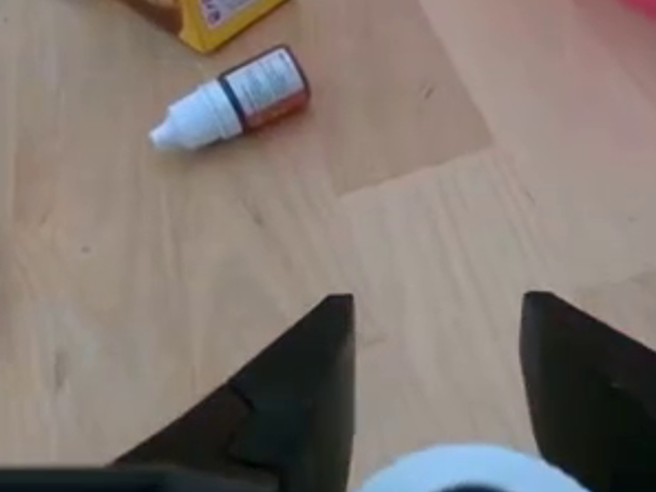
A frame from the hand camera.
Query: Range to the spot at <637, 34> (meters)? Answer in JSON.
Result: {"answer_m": 0.22}
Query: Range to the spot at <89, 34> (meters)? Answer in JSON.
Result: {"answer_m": 0.26}
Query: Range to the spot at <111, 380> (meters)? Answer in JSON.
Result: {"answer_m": 0.18}
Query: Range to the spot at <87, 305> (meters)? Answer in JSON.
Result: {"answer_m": 0.20}
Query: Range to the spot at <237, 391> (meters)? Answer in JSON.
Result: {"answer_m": 0.07}
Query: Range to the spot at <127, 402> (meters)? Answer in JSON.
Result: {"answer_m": 0.18}
